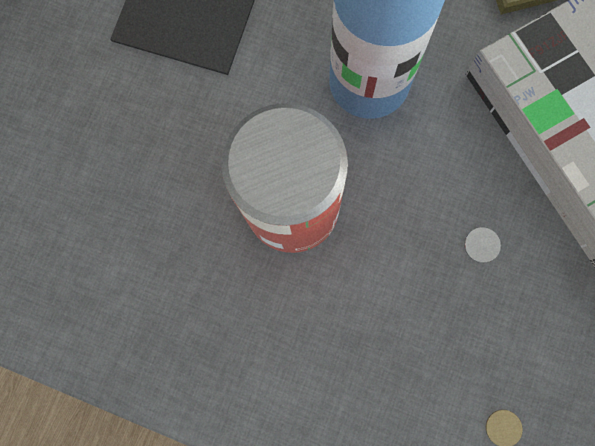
Of the coin seen at (503,428) and the can seen at (286,175), the one nearer the lens is the can.
The photo places the spot at pixel (221,21) at a depth of 18 in.
In this image, the depth of the spot at pixel (258,104) is roughly 18 in.
